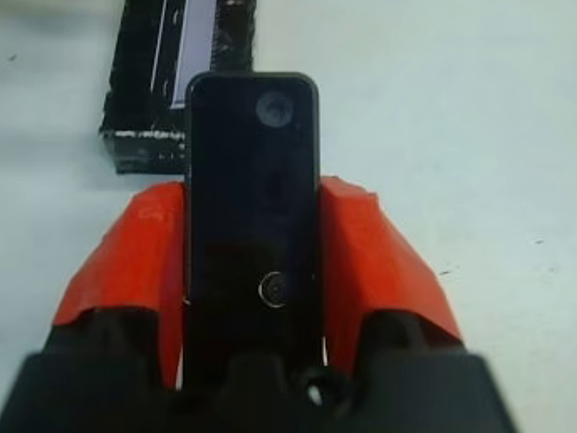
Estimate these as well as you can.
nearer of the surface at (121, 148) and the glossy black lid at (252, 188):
glossy black lid at (252, 188)
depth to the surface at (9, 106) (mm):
202
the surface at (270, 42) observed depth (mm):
221
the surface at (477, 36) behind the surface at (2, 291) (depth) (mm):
64
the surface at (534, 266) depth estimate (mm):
180
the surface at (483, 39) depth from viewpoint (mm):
228
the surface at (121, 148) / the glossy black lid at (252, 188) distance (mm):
81
